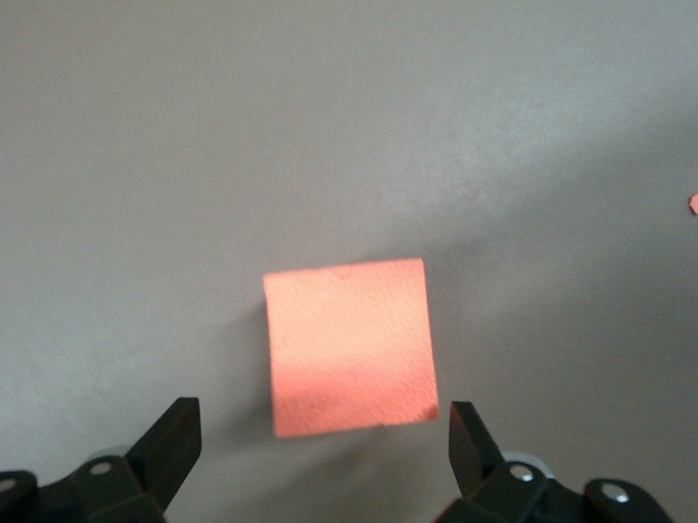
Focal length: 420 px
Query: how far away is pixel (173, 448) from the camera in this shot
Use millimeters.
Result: 128 mm
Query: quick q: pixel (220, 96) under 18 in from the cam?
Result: yes
